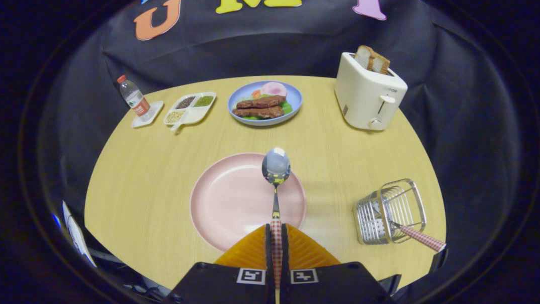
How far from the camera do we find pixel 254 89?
0.462m

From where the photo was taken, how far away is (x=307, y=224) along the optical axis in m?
0.234

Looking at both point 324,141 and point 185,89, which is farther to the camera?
point 185,89

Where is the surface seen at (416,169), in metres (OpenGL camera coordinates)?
(0.355, -0.046, -0.268)

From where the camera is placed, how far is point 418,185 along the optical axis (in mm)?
242

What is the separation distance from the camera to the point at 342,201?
25.3 centimetres

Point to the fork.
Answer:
[420,236]

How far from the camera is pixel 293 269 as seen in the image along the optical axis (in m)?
0.067

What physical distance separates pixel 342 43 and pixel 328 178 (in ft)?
2.049

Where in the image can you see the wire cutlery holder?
[391, 212]

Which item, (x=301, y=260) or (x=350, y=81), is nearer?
(x=301, y=260)

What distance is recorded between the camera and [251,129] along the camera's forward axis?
1.258 feet

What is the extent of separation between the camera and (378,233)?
6.39 inches

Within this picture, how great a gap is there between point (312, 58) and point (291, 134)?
1.500 ft

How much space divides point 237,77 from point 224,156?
429mm

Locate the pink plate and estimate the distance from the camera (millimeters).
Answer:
(228,202), 263 millimeters

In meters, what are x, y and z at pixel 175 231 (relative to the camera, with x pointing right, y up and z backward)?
(-0.185, -0.170, -0.234)

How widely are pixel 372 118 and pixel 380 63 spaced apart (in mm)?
175

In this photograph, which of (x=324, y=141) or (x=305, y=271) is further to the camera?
(x=324, y=141)

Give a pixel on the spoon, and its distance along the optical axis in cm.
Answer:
(276, 172), 19.8 cm

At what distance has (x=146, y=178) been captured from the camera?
12.39 inches
